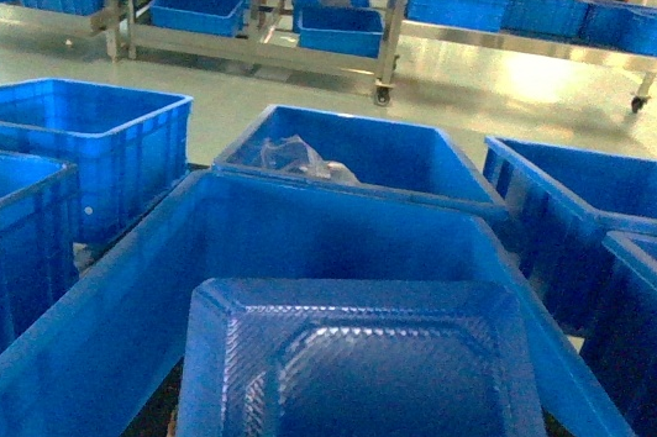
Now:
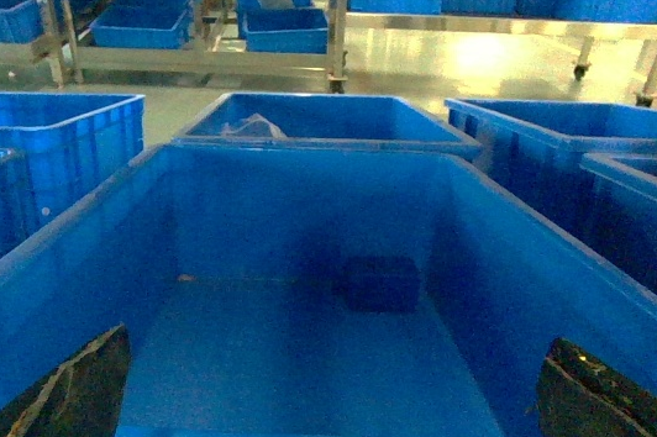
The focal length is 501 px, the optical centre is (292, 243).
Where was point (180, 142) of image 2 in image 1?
[220, 170]
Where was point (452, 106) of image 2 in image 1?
[491, 146]
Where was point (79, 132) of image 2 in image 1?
[128, 137]
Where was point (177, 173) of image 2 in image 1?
[213, 199]
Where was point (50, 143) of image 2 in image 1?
[100, 150]
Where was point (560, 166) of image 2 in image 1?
[583, 239]
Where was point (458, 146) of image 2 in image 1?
[485, 206]
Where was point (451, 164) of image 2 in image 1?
[473, 228]
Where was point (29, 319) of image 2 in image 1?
[70, 360]
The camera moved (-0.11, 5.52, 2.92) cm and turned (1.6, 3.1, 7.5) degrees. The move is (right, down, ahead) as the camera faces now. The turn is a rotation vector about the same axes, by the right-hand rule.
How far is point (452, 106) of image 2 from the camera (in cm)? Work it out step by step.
In image 1: (491, 146)
Lens distortion: small
With the camera's turn undone = (491, 146) rotated by (-1.6, -3.1, -7.5) degrees = (446, 139)
Disparity in y = 139 - 106 = 33 px
Pixels from centre = 139 - 243 = -104 px
Depth = (focal length * move down - pixels from centre * move ahead) / disparity = (501 * 5.52 - (-104) * 2.92) / 33 = (2765.52 - (-303.68)) / 33 = 3069.2 / 33 = 93.0 cm
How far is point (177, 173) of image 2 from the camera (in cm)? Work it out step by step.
In image 1: (213, 199)
Lens distortion: small
With the camera's turn undone = (213, 199) rotated by (-1.6, -3.1, -7.5) degrees = (181, 225)
Disparity in y = 225 - 173 = 52 px
Pixels from centre = 225 - 243 = -18 px
Depth = (focal length * move down - pixels from centre * move ahead) / disparity = (501 * 5.52 - (-18) * 2.92) / 52 = (2765.52 - (-52.56)) / 52 = 2818.08 / 52 = 54.2 cm
